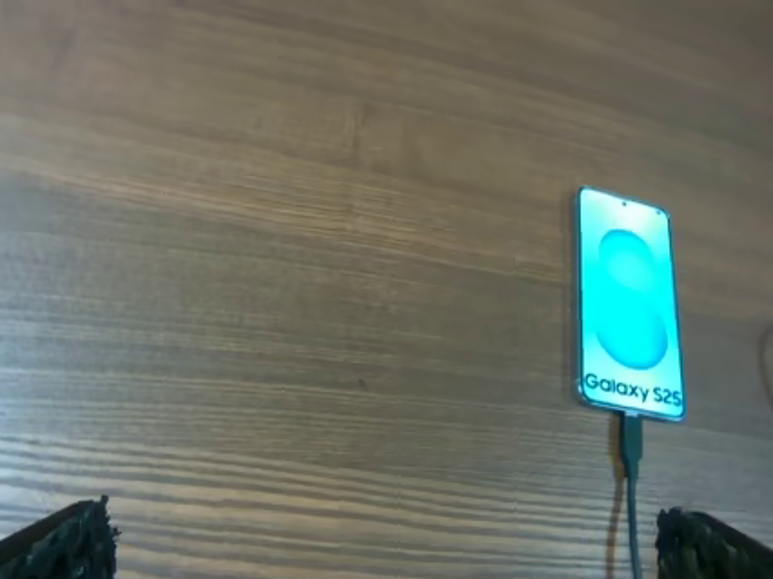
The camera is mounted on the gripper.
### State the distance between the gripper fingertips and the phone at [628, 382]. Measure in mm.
280 mm.

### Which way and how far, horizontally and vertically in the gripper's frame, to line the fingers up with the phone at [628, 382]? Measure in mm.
Right by 134 mm; down by 106 mm.

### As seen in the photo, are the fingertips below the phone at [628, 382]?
Yes.

